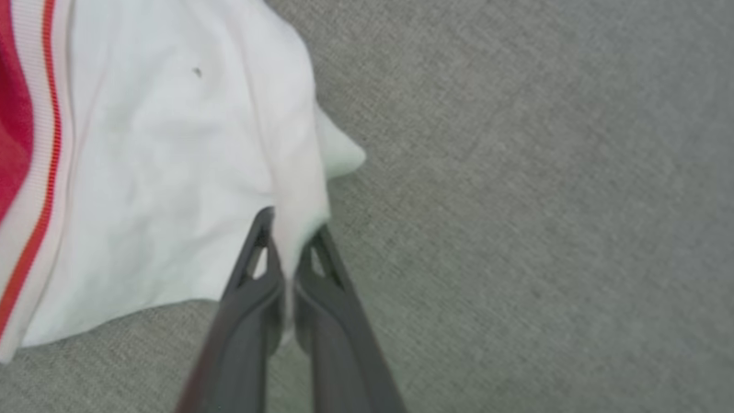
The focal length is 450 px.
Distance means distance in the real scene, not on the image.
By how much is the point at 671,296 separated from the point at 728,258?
0.030 metres

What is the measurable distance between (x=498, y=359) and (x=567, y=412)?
0.101 feet

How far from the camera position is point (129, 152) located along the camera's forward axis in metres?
0.116

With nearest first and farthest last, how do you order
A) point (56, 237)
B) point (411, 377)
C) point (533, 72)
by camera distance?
point (56, 237)
point (411, 377)
point (533, 72)

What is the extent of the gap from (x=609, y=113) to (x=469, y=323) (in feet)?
0.308

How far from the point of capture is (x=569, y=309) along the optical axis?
0.167 metres

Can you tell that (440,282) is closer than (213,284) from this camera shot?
No

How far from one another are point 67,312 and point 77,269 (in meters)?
0.014

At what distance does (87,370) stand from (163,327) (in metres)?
0.027

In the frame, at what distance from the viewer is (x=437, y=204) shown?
0.157 meters

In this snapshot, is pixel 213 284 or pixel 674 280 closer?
pixel 213 284

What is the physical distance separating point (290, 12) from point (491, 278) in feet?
0.372

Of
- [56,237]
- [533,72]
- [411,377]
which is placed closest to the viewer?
[56,237]

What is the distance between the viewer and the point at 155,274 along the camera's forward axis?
0.125 meters

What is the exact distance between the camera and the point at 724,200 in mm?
191

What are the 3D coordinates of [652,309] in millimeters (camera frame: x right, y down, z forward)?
(99, 36, 177)

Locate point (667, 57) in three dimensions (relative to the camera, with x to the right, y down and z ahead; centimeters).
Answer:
(11.5, -5.8, 19.2)

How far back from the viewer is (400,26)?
6.33 inches

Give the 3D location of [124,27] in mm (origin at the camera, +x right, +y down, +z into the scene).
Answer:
(-67, -50, 113)

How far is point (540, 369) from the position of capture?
163 millimetres

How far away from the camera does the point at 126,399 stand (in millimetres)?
130

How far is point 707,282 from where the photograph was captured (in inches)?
7.28

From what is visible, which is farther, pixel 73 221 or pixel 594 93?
pixel 594 93
